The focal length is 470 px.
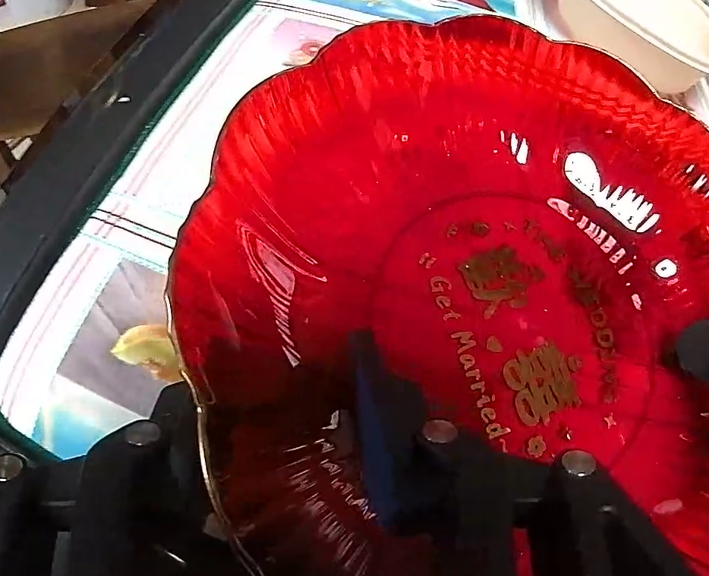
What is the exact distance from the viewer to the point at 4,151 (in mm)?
558

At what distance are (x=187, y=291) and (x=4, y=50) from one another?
0.81 metres

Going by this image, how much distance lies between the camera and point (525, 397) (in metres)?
0.14

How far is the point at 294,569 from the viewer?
3.60 inches

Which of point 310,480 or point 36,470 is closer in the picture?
point 36,470

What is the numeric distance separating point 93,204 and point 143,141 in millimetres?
33

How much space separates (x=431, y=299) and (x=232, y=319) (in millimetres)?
64

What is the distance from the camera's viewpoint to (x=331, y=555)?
0.10 metres

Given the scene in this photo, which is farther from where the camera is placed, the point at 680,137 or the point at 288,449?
the point at 680,137

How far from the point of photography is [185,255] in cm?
10.0

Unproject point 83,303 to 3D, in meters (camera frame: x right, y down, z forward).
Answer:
(-0.082, 0.007, 0.126)

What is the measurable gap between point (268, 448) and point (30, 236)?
0.11 metres

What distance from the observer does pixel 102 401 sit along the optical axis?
4.56 inches

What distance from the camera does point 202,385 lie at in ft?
0.31

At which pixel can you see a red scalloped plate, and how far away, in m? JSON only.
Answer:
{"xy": [464, 195], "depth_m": 0.161}

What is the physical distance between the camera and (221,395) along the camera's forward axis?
9.8 centimetres

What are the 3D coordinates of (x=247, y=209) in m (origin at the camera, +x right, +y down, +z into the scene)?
(-0.028, -0.020, 0.117)

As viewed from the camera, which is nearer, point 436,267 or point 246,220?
point 246,220
